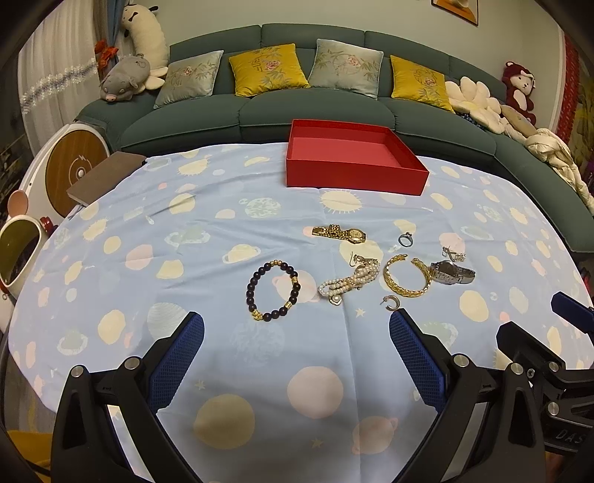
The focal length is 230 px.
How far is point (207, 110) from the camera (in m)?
0.876
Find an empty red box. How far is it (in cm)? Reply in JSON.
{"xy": [355, 156], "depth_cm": 45.2}
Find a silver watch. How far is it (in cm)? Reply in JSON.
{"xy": [451, 274], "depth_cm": 23.0}
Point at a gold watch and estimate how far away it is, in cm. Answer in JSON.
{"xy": [340, 233], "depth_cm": 28.9}
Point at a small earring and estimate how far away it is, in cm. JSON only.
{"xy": [454, 255], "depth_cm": 26.7}
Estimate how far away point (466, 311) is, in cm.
20.8
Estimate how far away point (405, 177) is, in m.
0.336
